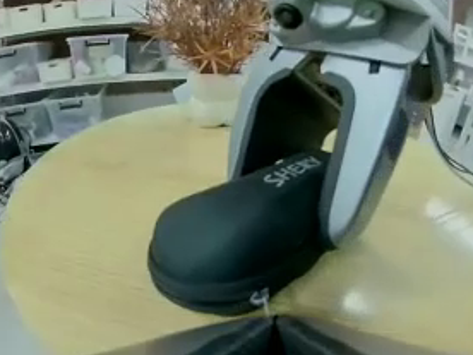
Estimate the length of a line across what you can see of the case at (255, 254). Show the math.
Real size ≈ 6.2 cm
Opposite edges: (226, 182), (272, 294)
Size in pixels = sqrt((272 - 226)^2 + (294 - 182)^2) = 121 px
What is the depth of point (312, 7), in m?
0.121
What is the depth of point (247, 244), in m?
0.113
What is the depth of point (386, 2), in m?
0.100
